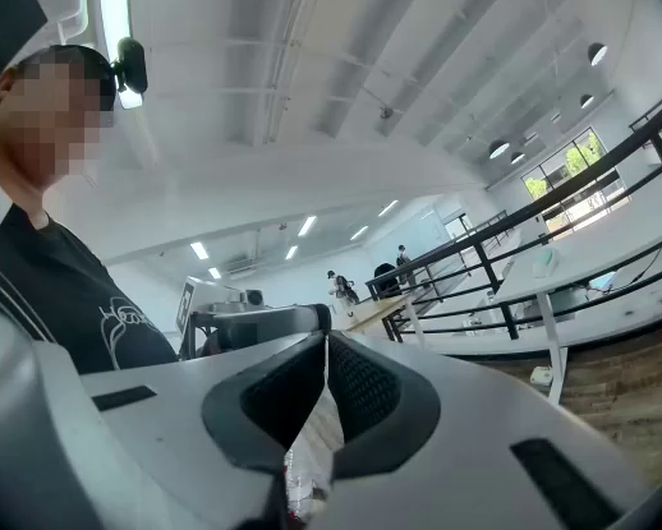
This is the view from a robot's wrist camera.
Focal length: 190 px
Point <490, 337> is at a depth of 1.57m.
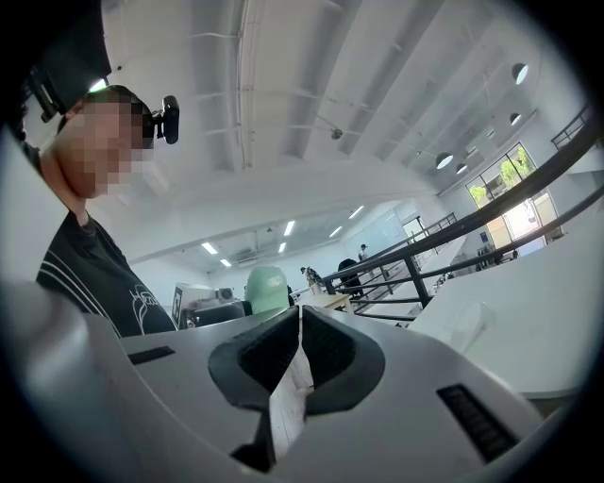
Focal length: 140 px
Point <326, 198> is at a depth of 3.14m.
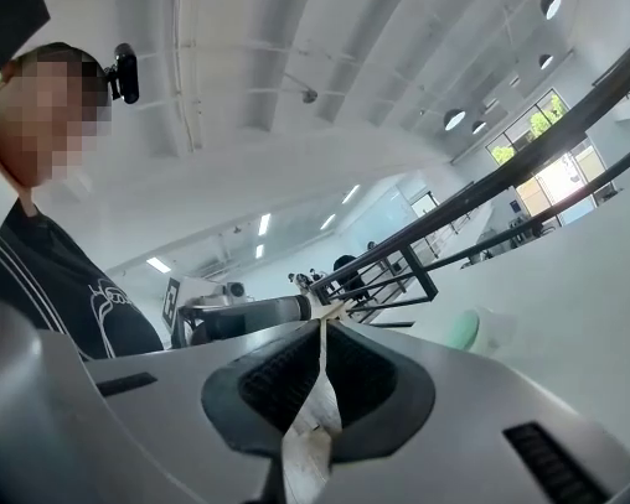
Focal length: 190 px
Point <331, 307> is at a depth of 1.81m.
